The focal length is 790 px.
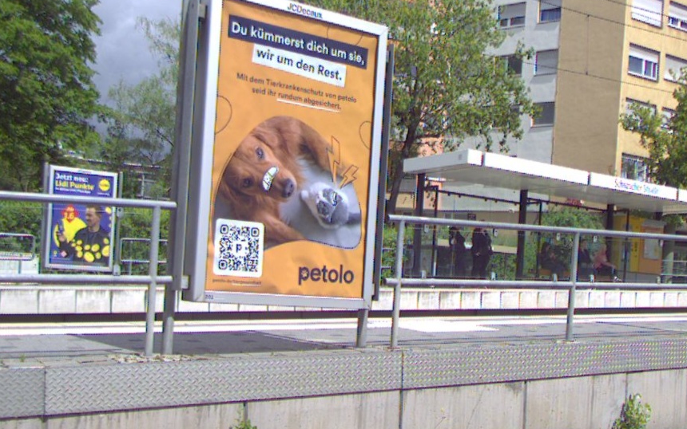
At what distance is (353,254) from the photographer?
5.34 m

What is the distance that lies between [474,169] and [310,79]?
588 inches

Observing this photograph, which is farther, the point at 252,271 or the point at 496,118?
the point at 496,118

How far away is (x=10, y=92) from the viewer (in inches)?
1098

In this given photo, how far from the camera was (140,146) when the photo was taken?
43180mm

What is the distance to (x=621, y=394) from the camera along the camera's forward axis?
6720mm

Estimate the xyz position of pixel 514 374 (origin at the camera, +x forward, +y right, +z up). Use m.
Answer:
(5.97, 1.29, -1.17)

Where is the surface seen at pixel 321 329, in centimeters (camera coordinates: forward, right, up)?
(635, -18, -90)

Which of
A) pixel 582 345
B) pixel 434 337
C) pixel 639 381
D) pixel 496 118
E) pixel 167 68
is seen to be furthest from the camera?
pixel 496 118

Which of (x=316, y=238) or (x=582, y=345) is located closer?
(x=316, y=238)

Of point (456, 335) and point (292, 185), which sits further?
point (456, 335)

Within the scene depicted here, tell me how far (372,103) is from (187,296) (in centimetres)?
185

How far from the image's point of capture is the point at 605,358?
21.6 feet

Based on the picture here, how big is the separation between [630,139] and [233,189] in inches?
1613

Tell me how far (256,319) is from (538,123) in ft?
129

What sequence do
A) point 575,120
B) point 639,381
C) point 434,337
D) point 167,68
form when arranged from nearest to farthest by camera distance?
point 167,68, point 434,337, point 639,381, point 575,120

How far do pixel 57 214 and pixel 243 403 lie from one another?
11.2m

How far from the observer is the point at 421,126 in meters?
39.1

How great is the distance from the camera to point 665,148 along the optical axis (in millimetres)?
36675

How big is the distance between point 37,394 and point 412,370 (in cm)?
251

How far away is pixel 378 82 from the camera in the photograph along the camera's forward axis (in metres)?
5.41

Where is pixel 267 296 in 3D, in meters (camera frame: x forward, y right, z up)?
(4.93, -0.49, -0.50)

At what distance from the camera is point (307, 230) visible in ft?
16.8
